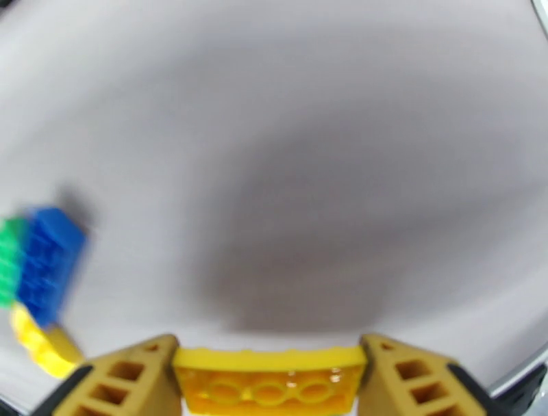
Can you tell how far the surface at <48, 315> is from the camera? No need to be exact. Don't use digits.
four inches
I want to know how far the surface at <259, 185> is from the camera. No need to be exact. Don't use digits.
five inches
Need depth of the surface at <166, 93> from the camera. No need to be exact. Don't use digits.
four inches
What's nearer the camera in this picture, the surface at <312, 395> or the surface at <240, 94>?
the surface at <312, 395>
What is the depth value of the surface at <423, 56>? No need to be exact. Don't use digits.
four inches
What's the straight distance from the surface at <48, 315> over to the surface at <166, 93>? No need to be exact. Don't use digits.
five inches
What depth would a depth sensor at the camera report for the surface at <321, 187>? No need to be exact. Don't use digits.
five inches
